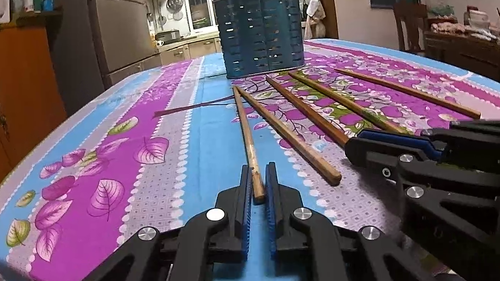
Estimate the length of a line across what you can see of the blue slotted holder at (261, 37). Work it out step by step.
Real size ≈ 14.1 cm
Opposite edges: (220, 40), (301, 25)
Size in the image = √((301 - 220)² + (40 - 25)²) = 82 px
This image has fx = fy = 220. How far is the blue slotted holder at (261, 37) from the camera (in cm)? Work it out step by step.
Distance from the camera = focal length × real size / size in the image = 220 × 14.1 / 82 = 37.8 cm
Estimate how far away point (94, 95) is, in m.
0.80
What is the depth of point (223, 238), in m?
0.07
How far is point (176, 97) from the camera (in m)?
0.33
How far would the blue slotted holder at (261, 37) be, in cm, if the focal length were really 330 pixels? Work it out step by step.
Distance from the camera = focal length × real size / size in the image = 330 × 14.1 / 82 = 56.7 cm
